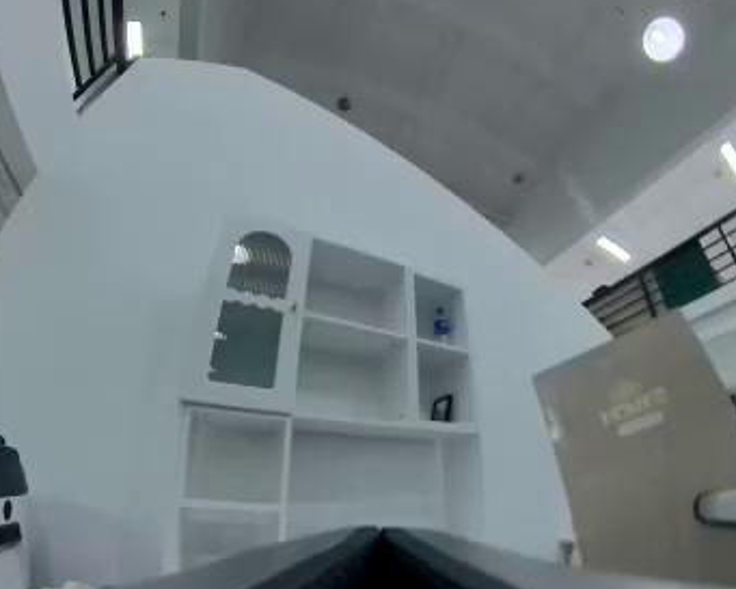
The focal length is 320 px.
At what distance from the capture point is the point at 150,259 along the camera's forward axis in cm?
126.4

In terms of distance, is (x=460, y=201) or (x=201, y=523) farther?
(x=460, y=201)

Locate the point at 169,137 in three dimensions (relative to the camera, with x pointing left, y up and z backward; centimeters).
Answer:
(108.6, 92.3, -164.9)

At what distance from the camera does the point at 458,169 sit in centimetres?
500.1

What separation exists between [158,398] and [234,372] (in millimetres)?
443

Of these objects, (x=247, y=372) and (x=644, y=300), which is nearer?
(x=247, y=372)

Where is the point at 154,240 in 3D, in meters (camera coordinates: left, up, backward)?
(0.930, 0.271, -1.314)

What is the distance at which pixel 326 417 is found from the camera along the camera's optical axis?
908 mm

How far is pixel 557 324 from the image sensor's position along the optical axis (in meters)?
2.09

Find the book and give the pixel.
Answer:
(657, 454)

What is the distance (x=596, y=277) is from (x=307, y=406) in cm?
576.9

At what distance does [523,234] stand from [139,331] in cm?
583.4

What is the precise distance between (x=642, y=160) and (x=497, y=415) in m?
5.49

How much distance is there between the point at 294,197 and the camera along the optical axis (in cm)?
171.9

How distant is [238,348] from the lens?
894 millimetres

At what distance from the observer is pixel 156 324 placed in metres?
1.14

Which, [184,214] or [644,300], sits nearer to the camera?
[184,214]

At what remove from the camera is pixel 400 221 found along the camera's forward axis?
1.93 meters
